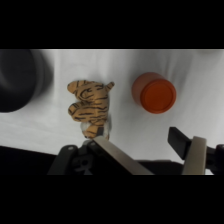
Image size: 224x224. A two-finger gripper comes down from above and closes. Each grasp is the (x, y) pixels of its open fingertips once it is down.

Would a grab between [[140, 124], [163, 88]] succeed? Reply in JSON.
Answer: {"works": false, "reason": "finger_hits_object"}

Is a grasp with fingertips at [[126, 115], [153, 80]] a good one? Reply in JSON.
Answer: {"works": false, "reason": "finger_hits_object"}

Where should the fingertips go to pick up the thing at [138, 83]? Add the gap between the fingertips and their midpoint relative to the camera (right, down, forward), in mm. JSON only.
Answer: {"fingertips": [[139, 111], [165, 73]], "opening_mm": 81, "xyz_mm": [72, -37, 222]}

